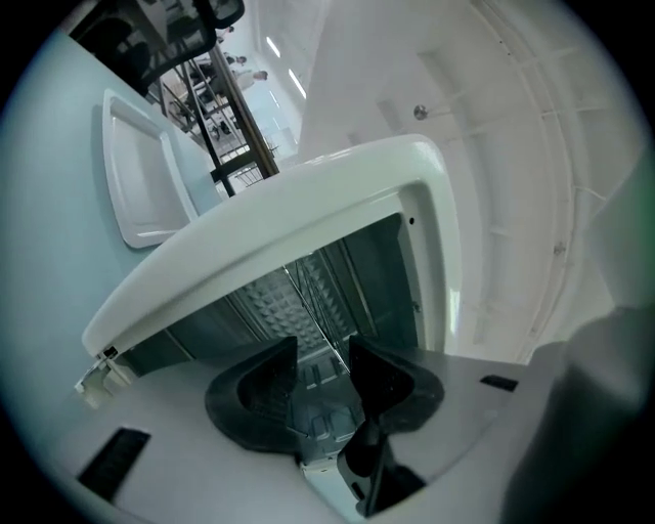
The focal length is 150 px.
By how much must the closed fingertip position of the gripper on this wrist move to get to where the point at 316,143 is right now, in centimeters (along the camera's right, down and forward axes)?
(-26.1, -318.9, 340.4)

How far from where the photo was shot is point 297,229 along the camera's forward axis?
6.2 centimetres

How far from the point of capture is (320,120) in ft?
9.213

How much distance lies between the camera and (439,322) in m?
0.077

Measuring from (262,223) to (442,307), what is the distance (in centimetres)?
9.9

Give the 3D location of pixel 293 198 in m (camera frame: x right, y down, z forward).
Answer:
(-0.011, -0.021, 0.047)

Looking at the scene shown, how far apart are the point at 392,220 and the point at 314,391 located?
0.382 metres

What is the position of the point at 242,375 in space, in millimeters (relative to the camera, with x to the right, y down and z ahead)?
(-34, 46, 50)

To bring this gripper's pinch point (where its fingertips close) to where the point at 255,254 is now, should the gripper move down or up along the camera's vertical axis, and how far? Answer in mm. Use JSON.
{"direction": "up", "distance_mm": 56}

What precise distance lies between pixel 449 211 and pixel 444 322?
0.064 meters

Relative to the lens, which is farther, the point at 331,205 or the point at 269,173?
the point at 269,173

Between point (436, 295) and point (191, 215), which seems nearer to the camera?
point (436, 295)

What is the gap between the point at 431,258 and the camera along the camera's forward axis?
0.064m

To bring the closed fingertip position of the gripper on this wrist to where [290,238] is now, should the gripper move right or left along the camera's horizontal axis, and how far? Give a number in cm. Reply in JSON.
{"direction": "left", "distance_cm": 2.2}

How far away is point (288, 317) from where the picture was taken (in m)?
0.333

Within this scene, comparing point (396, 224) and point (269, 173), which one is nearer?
point (396, 224)

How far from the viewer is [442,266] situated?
0.209 ft

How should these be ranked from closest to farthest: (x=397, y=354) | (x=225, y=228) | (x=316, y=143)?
(x=225, y=228) → (x=397, y=354) → (x=316, y=143)

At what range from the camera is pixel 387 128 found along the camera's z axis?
2491 millimetres

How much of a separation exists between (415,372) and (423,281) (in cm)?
4.2

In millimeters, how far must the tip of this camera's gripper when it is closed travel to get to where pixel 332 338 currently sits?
297

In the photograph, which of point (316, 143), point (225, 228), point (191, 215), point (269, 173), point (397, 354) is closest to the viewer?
point (225, 228)

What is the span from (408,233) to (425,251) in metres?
0.012

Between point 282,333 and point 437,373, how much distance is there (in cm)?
35.0

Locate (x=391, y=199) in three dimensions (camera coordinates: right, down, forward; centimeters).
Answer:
(2.6, -2.5, 5.7)

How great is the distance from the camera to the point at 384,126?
251.1 centimetres

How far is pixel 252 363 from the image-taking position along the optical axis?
2.32 inches
